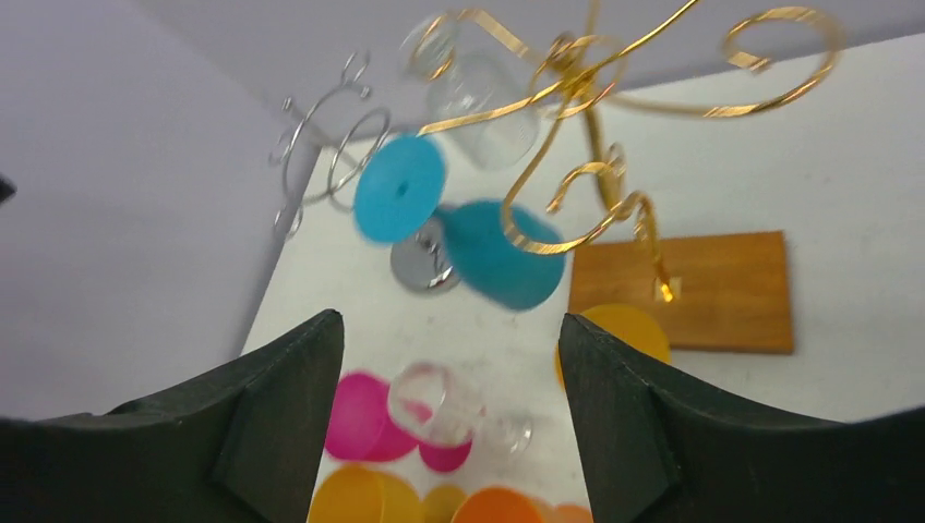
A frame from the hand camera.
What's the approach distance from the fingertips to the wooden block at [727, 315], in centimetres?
Approx. 17.0 centimetres

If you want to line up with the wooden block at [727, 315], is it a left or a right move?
Right

